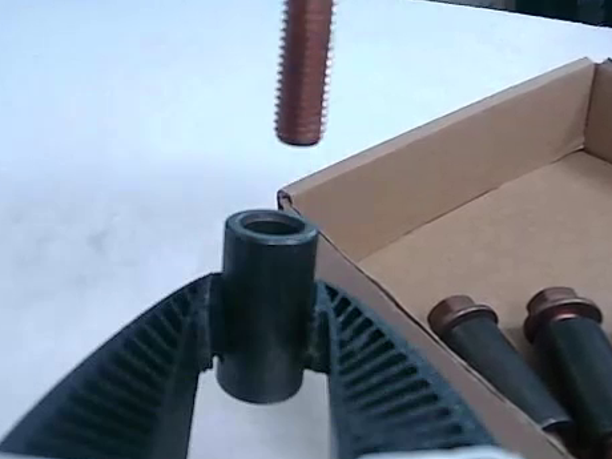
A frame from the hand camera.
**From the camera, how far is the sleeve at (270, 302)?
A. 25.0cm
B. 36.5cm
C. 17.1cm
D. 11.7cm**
D

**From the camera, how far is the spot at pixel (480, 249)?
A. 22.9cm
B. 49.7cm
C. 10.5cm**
A

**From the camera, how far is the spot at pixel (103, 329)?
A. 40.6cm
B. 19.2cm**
B

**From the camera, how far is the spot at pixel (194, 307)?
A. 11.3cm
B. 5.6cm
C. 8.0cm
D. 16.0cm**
A

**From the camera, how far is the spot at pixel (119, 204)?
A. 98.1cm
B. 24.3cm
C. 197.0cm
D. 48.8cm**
B

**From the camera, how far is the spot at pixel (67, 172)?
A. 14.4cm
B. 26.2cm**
B

